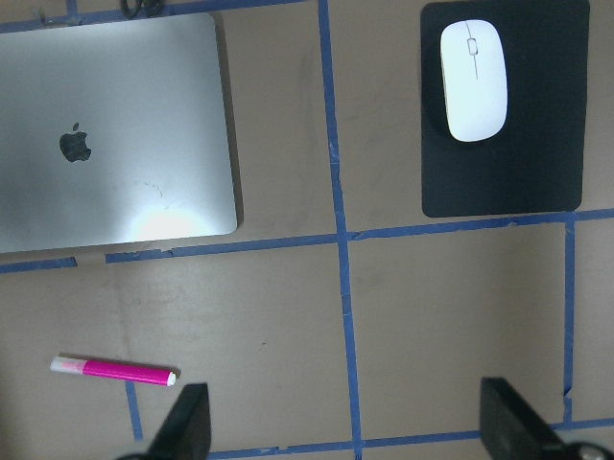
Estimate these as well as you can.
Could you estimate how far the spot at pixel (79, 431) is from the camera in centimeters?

50.9cm, roughly.

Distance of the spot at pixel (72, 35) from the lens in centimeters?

I'd estimate 42.8cm.

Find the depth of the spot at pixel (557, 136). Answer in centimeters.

Depth: 45.0cm.

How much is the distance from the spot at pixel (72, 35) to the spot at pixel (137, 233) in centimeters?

About 20.0cm apart.

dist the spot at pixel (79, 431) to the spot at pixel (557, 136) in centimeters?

~61.3cm

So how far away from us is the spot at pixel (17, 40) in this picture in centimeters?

Around 42.8cm.

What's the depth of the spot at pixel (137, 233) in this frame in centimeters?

Roughly 46.2cm from the viewpoint.

